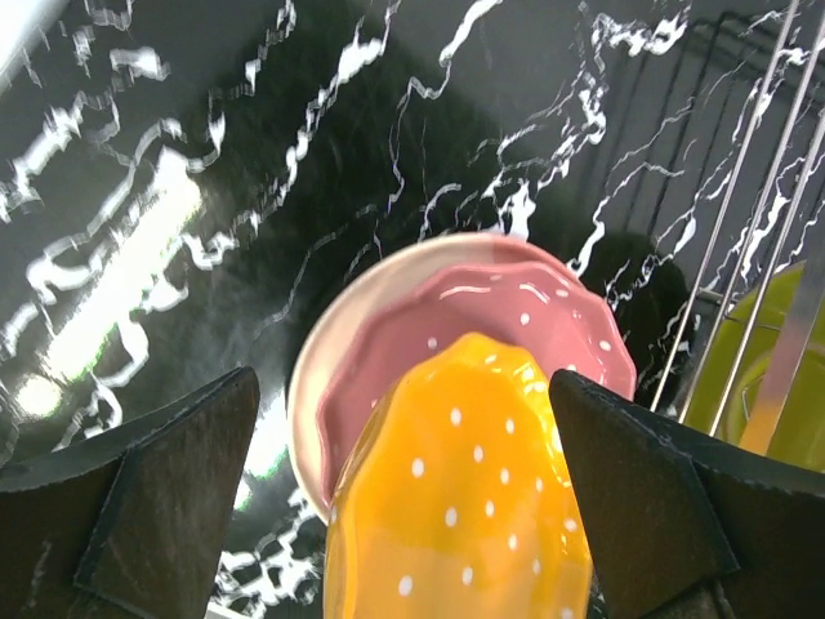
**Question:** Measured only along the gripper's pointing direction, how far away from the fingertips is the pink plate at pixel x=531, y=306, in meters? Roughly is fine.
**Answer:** It's 0.11 m.

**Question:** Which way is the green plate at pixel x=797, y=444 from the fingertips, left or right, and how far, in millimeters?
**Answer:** Just about 185 mm right.

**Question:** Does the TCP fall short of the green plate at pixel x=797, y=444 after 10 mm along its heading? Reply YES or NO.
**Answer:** YES.

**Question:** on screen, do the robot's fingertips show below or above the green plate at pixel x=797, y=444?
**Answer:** The robot's fingertips appear above the green plate at pixel x=797, y=444 in the 2D image.

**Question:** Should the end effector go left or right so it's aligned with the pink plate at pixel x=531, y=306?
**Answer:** Hmm, right.

